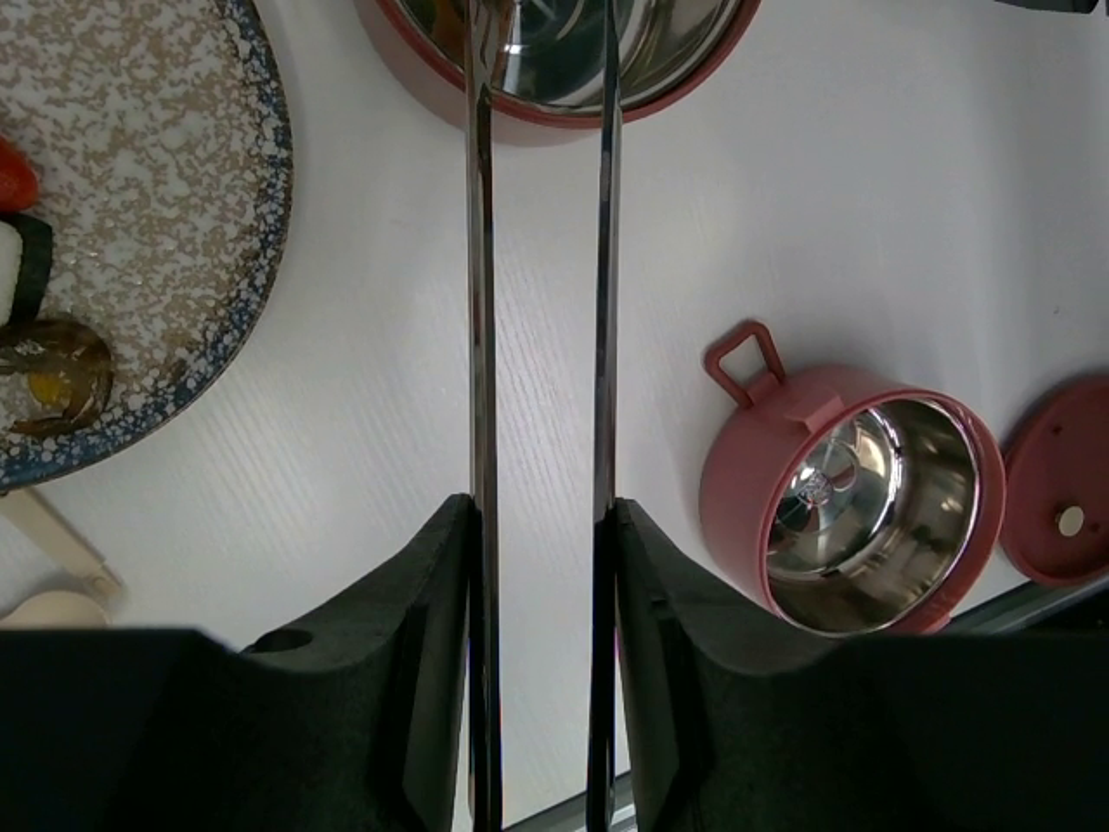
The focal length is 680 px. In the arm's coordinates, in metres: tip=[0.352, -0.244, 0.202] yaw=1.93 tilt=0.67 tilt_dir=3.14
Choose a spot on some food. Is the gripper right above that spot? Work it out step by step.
Food: pixel (66, 359)
Spot straight below the gripper: (445, 368)
Error right in the picture ~ -0.155 m
Error up in the picture ~ 0.011 m
Picture right, in the arm's axes = (cos(yaw), sin(yaw)) = (cos(1.93), sin(1.93)) = (-0.352, 0.936)
Picture up, in the arm's axes = (-sin(yaw), cos(yaw)) = (-0.936, -0.352)
Move = error right * picture right + error up * picture up = -0.155 * (-0.352, 0.936) + 0.011 * (-0.936, -0.352) = (0.044, -0.149) m
New position = tip + move = (0.352, -0.244) + (0.044, -0.149) = (0.396, -0.393) m
Length of the move = sqrt(0.044**2 + (-0.149)**2) = 0.155 m
Lined up (within 0.02 m)? 0.155 >= 0.02, so no
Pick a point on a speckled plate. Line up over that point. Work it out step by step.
Speckled plate: pixel (144, 104)
Spot straight below the gripper: (445, 368)
Error right in the picture ~ -0.117 m
Error up in the picture ~ 0.110 m
Picture right, in the arm's axes = (cos(yaw), sin(yaw)) = (cos(1.93), sin(1.93)) = (-0.352, 0.936)
Picture up, in the arm's axes = (-sin(yaw), cos(yaw)) = (-0.936, -0.352)
Move = error right * picture right + error up * picture up = -0.117 * (-0.352, 0.936) + 0.110 * (-0.936, -0.352) = (-0.062, -0.148) m
New position = tip + move = (0.352, -0.244) + (-0.062, -0.148) = (0.290, -0.392) m
Length of the move = sqrt((-0.062)**2 + (-0.148)**2) = 0.160 m
Lined up to begin with (within 0.02 m)? 0.160 >= 0.02, so no
